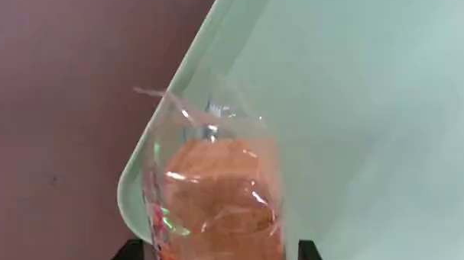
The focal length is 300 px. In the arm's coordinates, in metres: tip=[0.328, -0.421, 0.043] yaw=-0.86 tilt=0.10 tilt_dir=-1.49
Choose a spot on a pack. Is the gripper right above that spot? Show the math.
Pack: pixel (218, 227)
Going straight down, the gripper lands at: (222, 247)
Error right in the image: about -0.002 m
Error up in the image: about 0.021 m
Image right, in the arm's axes = (cos(yaw), sin(yaw)) = (cos(-0.86), sin(-0.86)) = (0.652, -0.758)
Image up, in the arm's axes = (-sin(yaw), cos(yaw)) = (0.758, 0.652)
Move = error right * image right + error up * image up = -0.002 * (0.652, -0.758) + 0.021 * (0.758, 0.652) = (0.015, 0.015) m
Goal = tip + move = (0.328, -0.421) + (0.015, 0.015) = (0.343, -0.406) m
Length of the move = sqrt(0.015^2 + 0.015^2) = 0.021 m
Lined up (within 0.02 m)? 0.021 >= 0.02, so no
